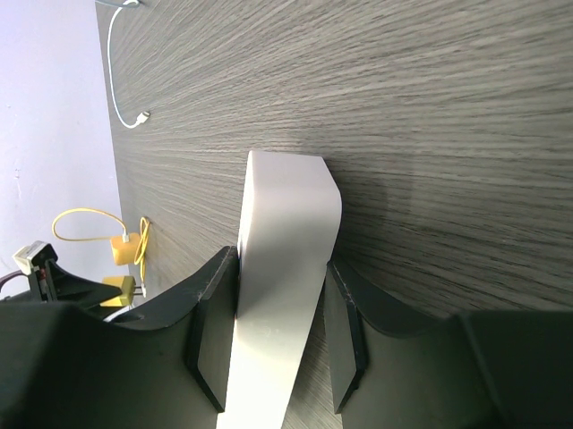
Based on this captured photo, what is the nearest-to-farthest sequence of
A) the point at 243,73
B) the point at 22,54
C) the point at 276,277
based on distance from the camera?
the point at 276,277 < the point at 243,73 < the point at 22,54

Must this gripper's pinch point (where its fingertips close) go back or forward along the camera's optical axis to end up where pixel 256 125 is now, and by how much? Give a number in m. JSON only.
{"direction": "forward", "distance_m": 0.051}

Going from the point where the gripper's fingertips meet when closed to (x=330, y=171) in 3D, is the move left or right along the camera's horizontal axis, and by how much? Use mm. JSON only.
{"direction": "right", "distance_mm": 21}

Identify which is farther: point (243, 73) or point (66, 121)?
point (66, 121)

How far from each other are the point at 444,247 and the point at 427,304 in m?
0.022

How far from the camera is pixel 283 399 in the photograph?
0.540 feet

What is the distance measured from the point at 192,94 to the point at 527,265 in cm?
25.7

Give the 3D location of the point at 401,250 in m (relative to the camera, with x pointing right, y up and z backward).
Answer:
(0.040, -0.013, -0.125)

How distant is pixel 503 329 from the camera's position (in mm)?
33

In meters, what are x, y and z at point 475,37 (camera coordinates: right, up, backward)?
(0.050, 0.048, -0.093)

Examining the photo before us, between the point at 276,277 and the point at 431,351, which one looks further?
the point at 276,277

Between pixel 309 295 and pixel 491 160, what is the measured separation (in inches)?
2.96

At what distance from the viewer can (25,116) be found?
2.142 feet

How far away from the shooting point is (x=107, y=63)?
0.633 meters

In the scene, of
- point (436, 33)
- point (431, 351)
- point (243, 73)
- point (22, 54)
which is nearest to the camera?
point (431, 351)

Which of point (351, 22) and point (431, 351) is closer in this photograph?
point (431, 351)

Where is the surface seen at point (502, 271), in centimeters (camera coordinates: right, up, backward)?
(5.9, -1.6, -9.6)

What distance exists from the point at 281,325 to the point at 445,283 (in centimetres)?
6.3

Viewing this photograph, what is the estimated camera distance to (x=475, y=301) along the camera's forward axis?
0.104 meters

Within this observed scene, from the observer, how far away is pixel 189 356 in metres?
0.070

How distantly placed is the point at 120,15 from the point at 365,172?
49.5cm

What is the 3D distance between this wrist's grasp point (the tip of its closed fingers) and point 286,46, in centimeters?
9.9

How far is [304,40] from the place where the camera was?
0.153m

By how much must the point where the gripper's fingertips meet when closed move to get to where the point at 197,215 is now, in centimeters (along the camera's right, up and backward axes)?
(-7.7, 1.6, -16.2)

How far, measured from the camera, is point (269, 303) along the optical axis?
0.132 metres

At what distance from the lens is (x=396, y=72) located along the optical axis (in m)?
0.116

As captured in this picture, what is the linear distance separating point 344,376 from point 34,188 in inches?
31.05
